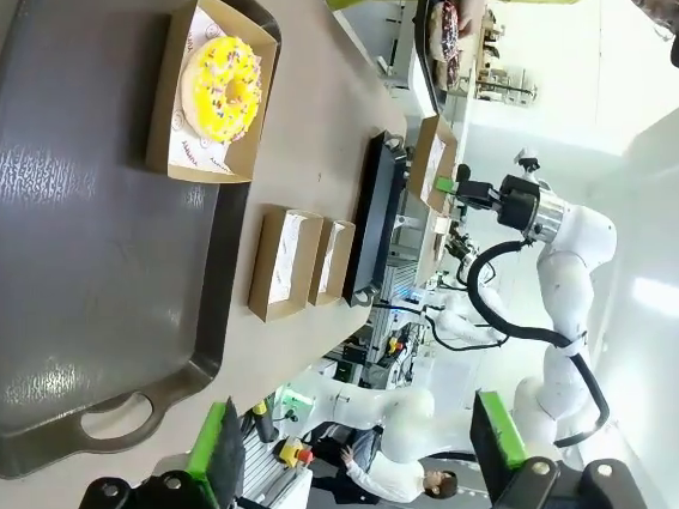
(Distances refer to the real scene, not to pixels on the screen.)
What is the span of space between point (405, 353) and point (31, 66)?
296.2 centimetres

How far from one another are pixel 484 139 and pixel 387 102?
150.41 inches

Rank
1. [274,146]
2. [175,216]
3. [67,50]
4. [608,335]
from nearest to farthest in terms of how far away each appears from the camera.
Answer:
[67,50] < [175,216] < [274,146] < [608,335]

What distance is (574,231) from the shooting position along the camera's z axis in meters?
0.69

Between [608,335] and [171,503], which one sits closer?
[171,503]

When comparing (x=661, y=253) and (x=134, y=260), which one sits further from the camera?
(x=661, y=253)

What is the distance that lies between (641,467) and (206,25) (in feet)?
10.59

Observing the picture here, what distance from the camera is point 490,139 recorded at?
4.35 m

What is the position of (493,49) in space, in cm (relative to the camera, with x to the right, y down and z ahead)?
(161.1, -217.0, 402.7)

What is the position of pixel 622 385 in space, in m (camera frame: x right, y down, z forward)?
(2.326, 1.068, 2.929)

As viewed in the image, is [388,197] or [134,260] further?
[388,197]

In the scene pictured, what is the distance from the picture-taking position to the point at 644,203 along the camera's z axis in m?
3.31

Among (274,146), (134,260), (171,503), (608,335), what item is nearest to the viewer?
(171,503)

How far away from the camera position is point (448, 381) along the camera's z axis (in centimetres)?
267.7

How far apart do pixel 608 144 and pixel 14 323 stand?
4.93m

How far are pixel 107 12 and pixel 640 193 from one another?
14.635ft

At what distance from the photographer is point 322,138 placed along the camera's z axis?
64.7 cm

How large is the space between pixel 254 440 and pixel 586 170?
440.2cm

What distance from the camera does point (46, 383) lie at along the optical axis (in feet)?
0.83

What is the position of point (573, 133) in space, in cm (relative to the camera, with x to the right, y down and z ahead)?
(246.9, -130.1, 402.7)

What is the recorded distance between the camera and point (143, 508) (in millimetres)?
82

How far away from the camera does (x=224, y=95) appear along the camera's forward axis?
0.34 metres

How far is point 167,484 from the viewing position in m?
0.09
